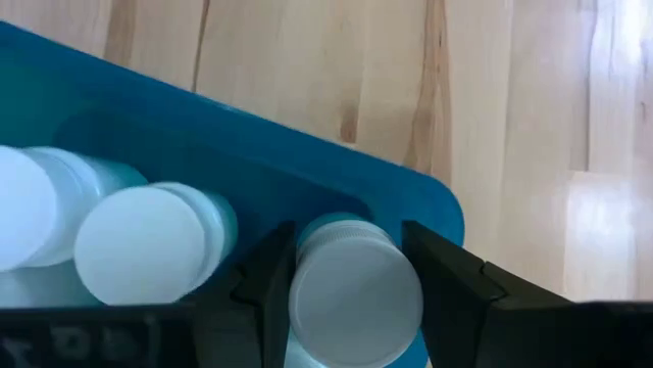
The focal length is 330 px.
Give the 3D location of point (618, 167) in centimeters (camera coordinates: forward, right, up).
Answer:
(20.6, 18.6, 0.9)

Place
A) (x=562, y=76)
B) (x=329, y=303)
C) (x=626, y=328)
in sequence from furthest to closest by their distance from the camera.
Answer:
(x=562, y=76) > (x=329, y=303) > (x=626, y=328)

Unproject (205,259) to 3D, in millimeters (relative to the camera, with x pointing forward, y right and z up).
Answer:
(100, -36, -23)

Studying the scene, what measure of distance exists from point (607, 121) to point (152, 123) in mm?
268

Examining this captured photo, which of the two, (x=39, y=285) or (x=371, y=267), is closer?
(x=371, y=267)

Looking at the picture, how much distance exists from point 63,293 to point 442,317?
162mm

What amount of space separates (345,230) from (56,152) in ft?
0.311

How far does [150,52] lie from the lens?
0.167 metres

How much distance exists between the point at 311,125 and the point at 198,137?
0.058 meters

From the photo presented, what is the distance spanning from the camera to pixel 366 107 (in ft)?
0.601

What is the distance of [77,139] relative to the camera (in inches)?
6.25

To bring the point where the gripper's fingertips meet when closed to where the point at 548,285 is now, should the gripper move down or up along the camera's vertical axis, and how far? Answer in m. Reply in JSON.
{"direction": "down", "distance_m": 0.043}

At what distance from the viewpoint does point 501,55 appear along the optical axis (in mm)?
198

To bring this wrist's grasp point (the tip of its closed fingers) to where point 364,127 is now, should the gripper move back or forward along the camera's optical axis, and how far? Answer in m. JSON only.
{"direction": "forward", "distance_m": 0.073}

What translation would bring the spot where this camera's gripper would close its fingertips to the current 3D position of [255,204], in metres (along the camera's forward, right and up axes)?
(0.061, -0.045, 0.007)

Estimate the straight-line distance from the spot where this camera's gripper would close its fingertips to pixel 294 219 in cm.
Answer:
6.9

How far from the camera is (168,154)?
16.5 centimetres

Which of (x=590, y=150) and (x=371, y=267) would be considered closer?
(x=371, y=267)

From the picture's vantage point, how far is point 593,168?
0.204 metres

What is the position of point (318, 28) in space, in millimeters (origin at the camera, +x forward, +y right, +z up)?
(181, -3, 84)

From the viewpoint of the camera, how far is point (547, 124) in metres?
0.200

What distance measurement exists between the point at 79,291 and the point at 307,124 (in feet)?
0.438

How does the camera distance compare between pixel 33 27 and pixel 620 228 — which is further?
pixel 620 228

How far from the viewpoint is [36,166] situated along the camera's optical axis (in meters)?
0.088

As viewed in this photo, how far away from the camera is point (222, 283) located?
6.5 cm

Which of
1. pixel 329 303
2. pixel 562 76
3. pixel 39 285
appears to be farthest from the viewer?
pixel 562 76
